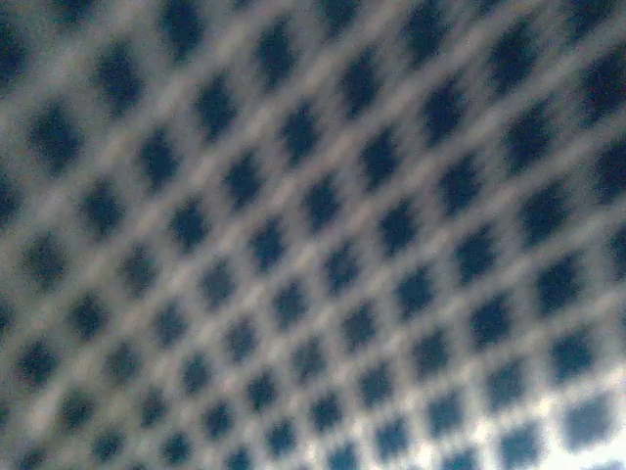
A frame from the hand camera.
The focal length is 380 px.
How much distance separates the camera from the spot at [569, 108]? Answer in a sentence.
The spot at [569, 108] sits about 0.04m away.
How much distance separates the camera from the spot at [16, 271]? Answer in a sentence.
The spot at [16, 271] sits about 0.05m away.
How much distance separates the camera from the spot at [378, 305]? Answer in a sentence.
The spot at [378, 305] sits about 0.05m away.
